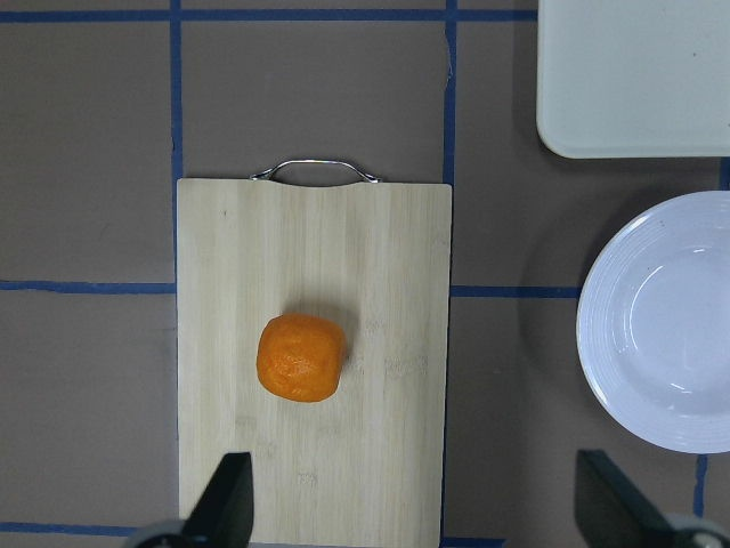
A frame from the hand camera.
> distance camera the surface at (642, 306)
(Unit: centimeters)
About 46.2 cm.
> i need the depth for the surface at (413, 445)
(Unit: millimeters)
About 479 mm.
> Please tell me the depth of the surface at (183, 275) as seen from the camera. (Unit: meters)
About 0.474 m.
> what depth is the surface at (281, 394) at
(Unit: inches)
About 16.6 in.
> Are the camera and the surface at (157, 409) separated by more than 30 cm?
Yep.
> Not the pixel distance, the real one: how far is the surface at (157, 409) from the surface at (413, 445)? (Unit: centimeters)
About 23.9 cm.
